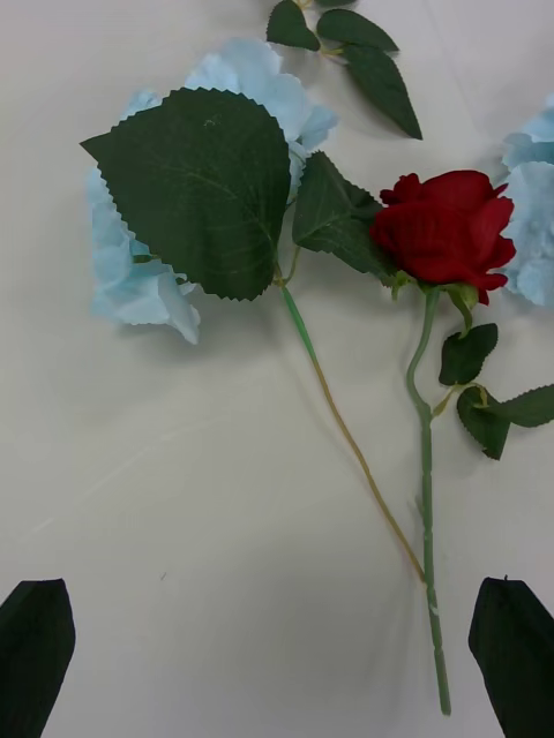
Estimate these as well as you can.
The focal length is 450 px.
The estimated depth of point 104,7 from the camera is 26 cm.
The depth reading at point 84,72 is 26 cm.
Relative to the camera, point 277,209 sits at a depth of 21 cm.
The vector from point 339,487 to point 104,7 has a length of 32 cm.
